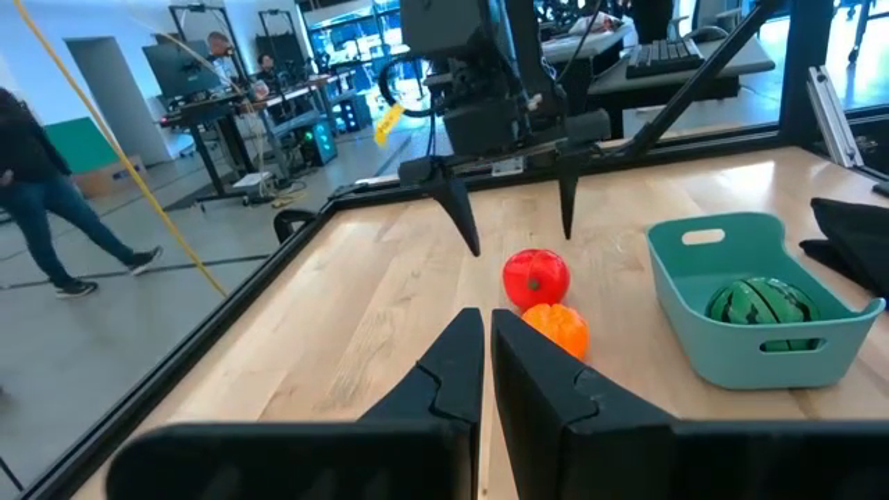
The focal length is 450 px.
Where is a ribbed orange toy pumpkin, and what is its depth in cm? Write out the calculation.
Pixel: (557, 320)
Edge pixels: (535, 306), (587, 343)
Span in the image = sqrt((587 - 535)**2 + (343 - 306)**2) = 64 px
Actual span ~ 4.7 cm
Distance from the camera = focal length * actual span / span in the image = 450 * 4.7 / 64 = 33.0 cm
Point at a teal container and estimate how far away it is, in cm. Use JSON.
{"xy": [692, 265], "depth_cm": 39.8}
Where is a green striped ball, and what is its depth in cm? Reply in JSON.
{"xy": [757, 300], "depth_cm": 28.4}
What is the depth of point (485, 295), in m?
0.461
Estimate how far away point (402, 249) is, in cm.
60.6
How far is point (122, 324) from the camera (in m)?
2.554
